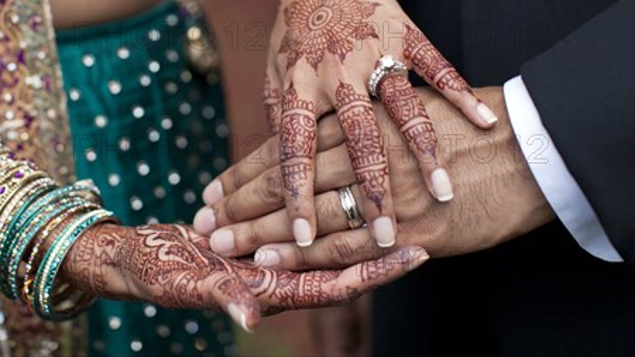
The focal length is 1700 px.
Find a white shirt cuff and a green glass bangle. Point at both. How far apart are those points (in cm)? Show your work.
White shirt cuff: at (555, 174), depth ~ 78.7 cm
Green glass bangle: at (57, 263), depth ~ 81.6 cm
Offset across the image ~ 23.8 cm
Depth offset = 81.6 - 78.7 = 2.9 cm
Distance = sqrt(offset across the image**2 + depth offset**2) = sqrt(23.8**2 + 2.9**2) = 24.0 cm
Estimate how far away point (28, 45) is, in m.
0.904
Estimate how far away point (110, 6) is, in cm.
94.8
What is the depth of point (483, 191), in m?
0.805
